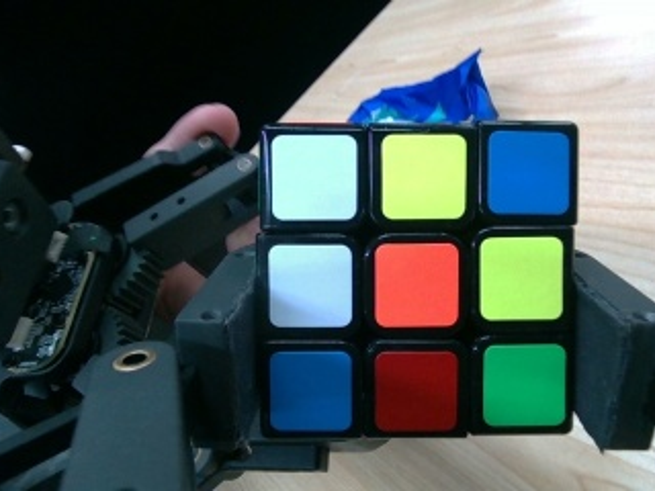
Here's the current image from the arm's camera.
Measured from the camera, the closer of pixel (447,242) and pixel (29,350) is pixel (447,242).
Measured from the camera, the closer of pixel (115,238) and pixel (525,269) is pixel (525,269).
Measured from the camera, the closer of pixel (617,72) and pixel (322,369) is pixel (322,369).
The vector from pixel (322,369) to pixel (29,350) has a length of 3.6 in.
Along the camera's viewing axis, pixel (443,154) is 3.1 in out.
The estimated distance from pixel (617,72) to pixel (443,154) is 10.5 in.
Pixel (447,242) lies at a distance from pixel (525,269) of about 0.6 in.
